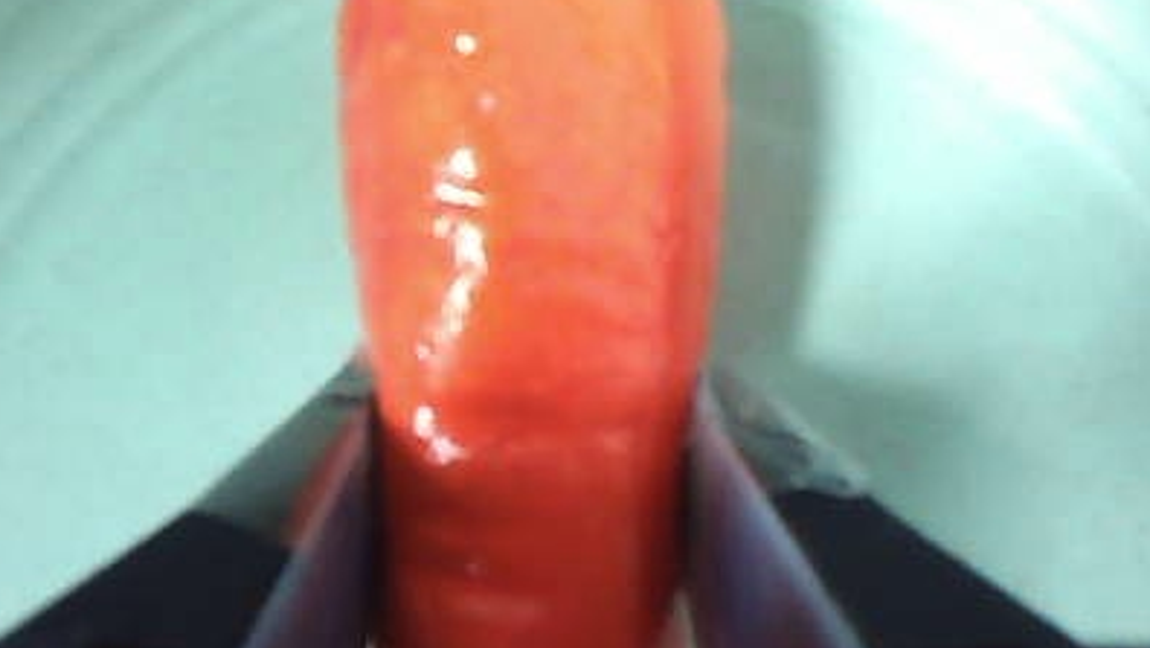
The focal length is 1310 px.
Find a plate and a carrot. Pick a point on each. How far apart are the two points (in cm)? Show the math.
Plate: at (1081, 233), depth ≈ 14.2 cm
Carrot: at (532, 30), depth ≈ 11.6 cm
Offset in the image plane ≈ 6.3 cm
Depth offset = 14.2 - 11.6 = 2.6 cm
Straight-line distance = √(offset in the image plane² + depth offset²) = √(6.3² + 2.6²) = 6.8 cm
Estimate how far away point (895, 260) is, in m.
0.146
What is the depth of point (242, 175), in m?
0.165
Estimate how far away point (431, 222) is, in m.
0.114
